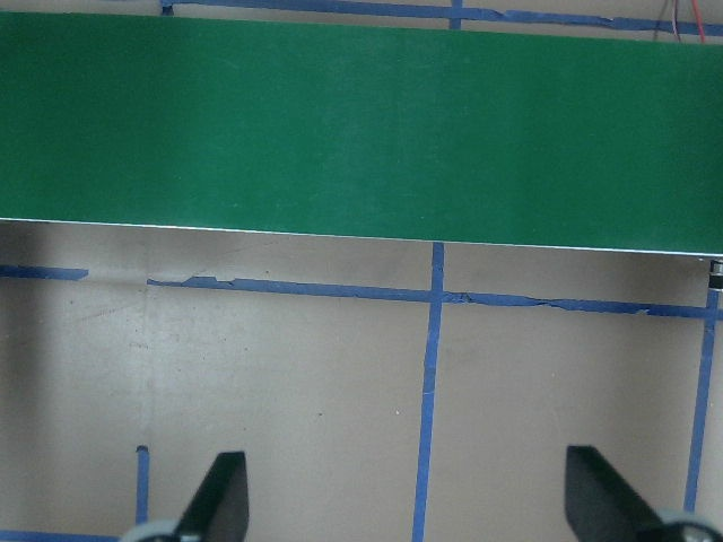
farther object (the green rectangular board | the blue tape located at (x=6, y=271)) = blue tape
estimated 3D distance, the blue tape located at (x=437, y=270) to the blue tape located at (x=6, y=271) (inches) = 14.7
